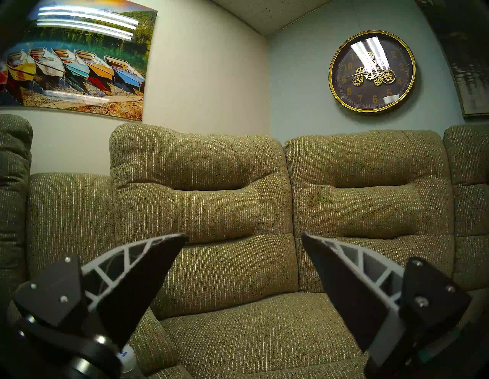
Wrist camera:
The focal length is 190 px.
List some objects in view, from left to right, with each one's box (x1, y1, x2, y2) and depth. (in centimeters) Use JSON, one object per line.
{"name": "beige striped sofa", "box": [0, 116, 489, 379], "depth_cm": 56.5}
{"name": "round wall clock", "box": [329, 31, 416, 113], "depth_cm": 105.1}

